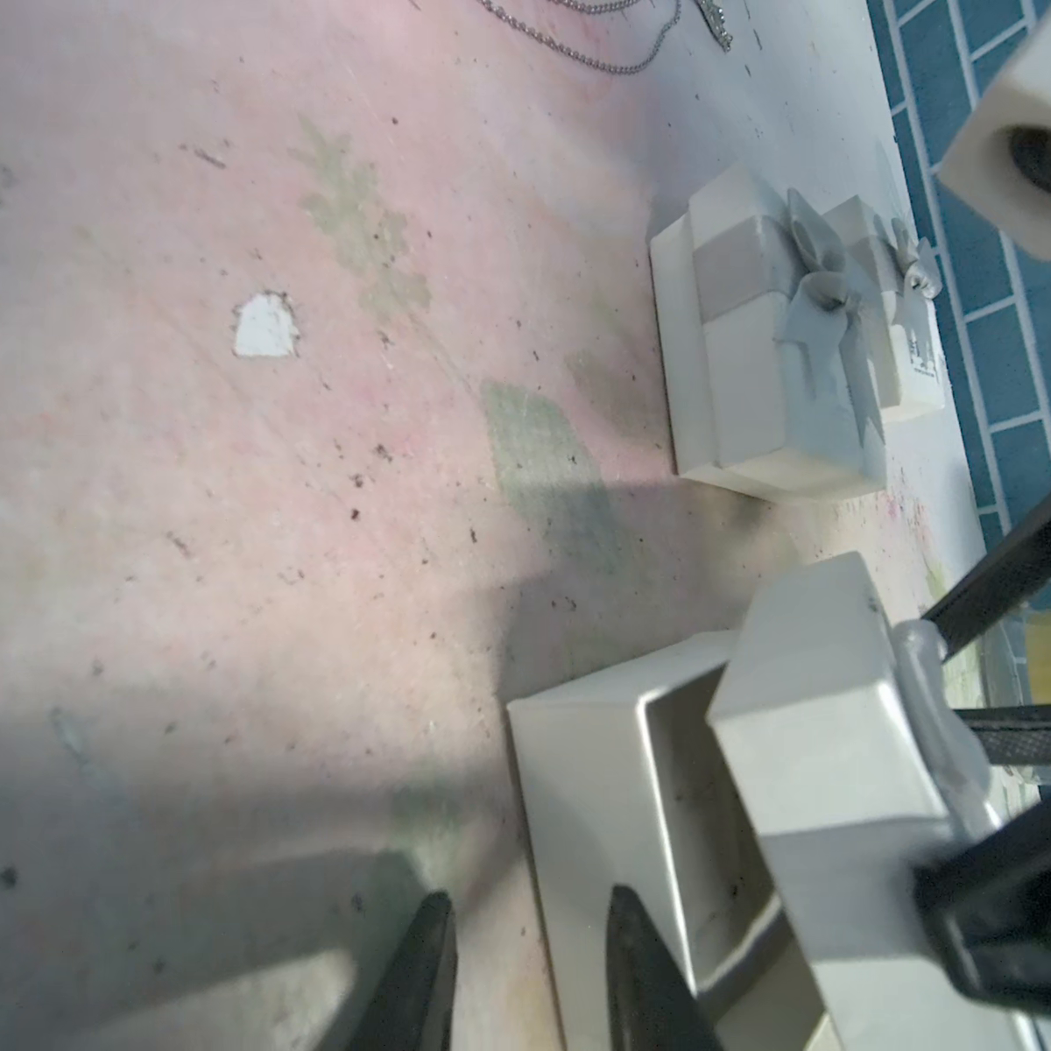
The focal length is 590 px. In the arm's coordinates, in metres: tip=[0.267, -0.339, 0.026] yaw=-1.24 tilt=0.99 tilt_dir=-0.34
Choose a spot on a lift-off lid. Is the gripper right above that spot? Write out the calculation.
Lift-off lid: pixel (816, 727)
Going straight down, the gripper lands at: (492, 886)
Error right in the picture ≈ 0.008 m
Error up in the picture ≈ 0.025 m
Picture right, in the arm's axes = (cos(yaw), sin(yaw)) = (cos(-1.24), sin(-1.24)) = (0.325, -0.946)
Picture up, in the arm's axes = (-sin(yaw), cos(yaw)) = (0.946, 0.325)
Move = error right · picture right + error up · picture up = 0.008 · (0.325, -0.946) + 0.025 · (0.946, 0.325) = (0.026, 0.001) m
Target = tip + move = (0.267, -0.339) + (0.026, 0.001) = (0.293, -0.338) m
Distance to move = √(0.026² + 0.001²) = 0.026 m
Lined up (within 0.02 m)? 0.026 ≥ 0.02, so no
